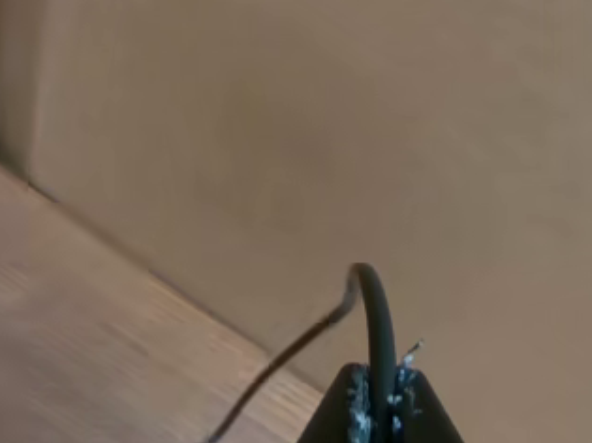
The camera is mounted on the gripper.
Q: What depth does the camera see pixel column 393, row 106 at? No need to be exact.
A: The camera is 0.29 m from pixel column 393, row 106.
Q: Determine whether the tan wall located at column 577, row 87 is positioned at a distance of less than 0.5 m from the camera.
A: yes
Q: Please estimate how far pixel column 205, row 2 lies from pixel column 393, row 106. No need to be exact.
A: Roughly 0.11 m.
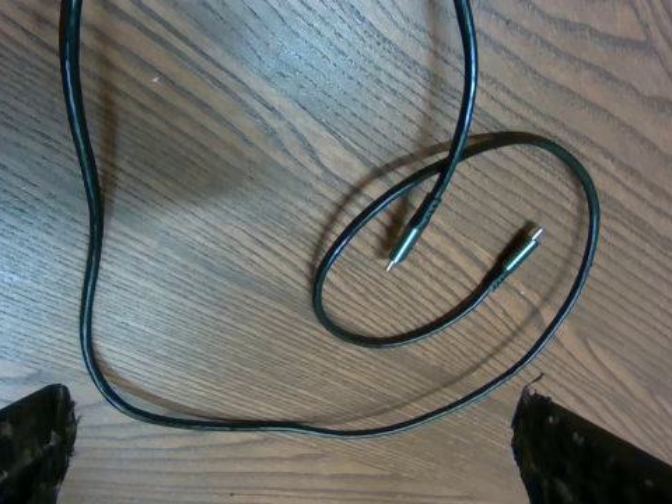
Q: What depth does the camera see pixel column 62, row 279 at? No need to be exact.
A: The camera is 0.18 m from pixel column 62, row 279.
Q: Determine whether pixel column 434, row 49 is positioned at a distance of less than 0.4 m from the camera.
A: yes
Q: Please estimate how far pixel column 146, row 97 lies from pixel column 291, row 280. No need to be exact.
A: Roughly 0.10 m.
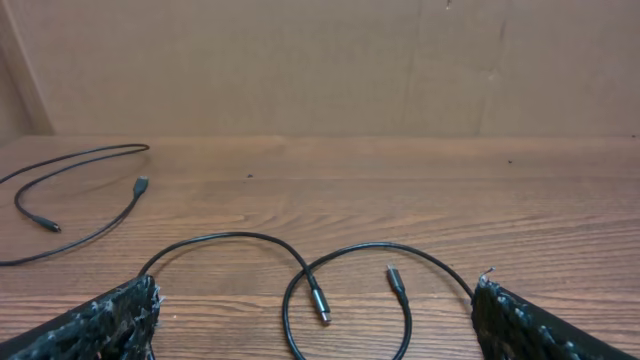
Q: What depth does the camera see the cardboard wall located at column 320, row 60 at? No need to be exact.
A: The camera is 0.56 m from the cardboard wall located at column 320, row 60.
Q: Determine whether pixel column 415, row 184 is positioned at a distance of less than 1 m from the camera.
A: yes
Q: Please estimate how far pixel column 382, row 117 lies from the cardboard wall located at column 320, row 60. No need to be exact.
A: Roughly 0.15 m.
